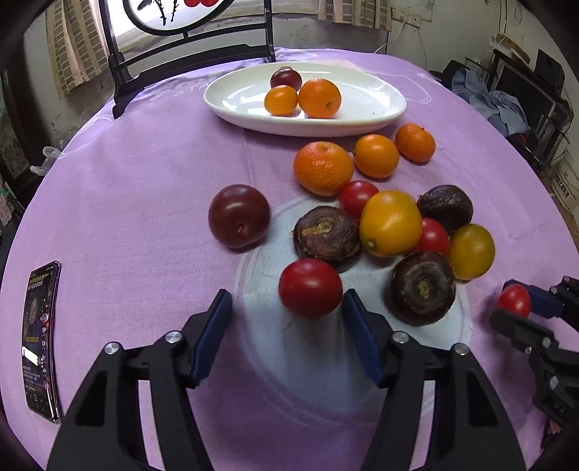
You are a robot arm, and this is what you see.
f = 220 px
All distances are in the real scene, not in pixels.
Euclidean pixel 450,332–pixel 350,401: 7.7 cm
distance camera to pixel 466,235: 11.0 cm
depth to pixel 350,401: 9.0 cm
